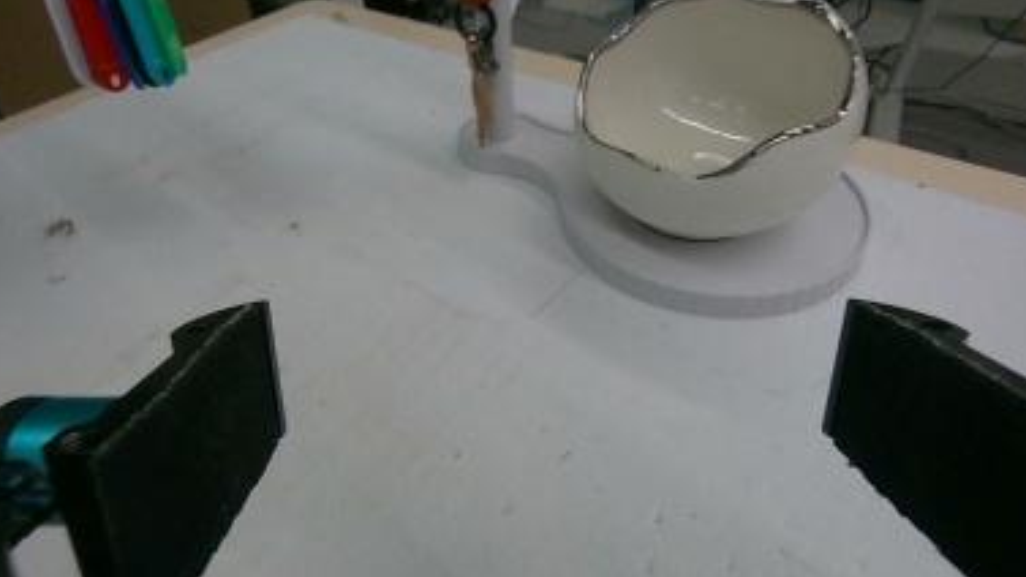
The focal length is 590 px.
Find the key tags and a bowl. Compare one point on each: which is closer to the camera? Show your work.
Key tags: pixel (118, 28), depth ≈ 25.6 cm
Bowl: pixel (719, 121), depth ≈ 33.6 cm
Compare the depths: 25.6 < 33.6
Closer: key tags
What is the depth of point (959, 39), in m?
1.911
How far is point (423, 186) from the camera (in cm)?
38.6
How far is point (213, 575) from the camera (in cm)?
21.6
